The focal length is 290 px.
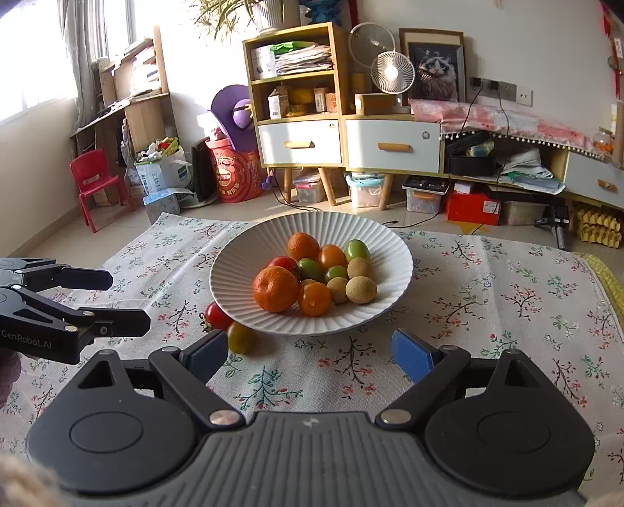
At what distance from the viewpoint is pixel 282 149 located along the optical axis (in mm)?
1145

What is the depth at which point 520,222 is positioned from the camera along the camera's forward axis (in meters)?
0.956

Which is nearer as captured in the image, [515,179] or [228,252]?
[228,252]

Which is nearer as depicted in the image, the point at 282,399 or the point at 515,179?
the point at 282,399

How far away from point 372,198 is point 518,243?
0.896 m

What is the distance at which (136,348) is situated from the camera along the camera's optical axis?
26.4 centimetres

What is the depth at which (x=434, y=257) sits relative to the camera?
33.2 cm

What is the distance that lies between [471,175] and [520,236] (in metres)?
0.310

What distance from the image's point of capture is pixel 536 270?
28.0cm

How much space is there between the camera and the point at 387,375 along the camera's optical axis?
21.4cm

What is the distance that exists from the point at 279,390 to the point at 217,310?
0.313 feet

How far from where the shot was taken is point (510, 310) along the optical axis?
9.51 inches

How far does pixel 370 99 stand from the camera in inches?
36.39

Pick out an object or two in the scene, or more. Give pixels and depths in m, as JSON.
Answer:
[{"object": "yellow-green tomato", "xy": [241, 337], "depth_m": 0.246}, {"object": "red tomato", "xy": [217, 316], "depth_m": 0.257}, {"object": "white ribbed plate", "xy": [234, 273], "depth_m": 0.302}]

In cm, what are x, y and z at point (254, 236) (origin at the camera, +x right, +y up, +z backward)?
(-6.7, 3.5, -34.9)

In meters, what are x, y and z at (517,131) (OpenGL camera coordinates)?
(0.740, 0.476, -0.753)

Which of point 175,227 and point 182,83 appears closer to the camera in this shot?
point 175,227

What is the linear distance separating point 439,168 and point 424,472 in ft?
3.620
